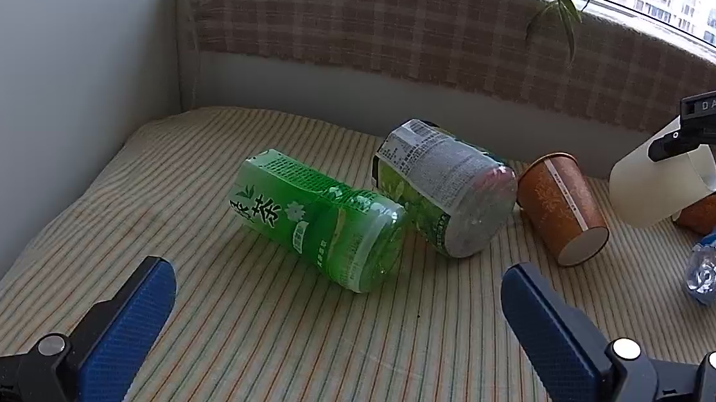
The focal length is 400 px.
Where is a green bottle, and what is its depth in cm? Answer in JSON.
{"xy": [349, 231], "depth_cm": 23.1}
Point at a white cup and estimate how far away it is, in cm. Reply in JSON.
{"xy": [645, 190], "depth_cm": 25.0}
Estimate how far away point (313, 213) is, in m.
0.25
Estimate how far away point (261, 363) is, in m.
0.20
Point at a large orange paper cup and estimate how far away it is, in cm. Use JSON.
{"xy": [556, 195], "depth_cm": 29.1}
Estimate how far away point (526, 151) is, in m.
0.47
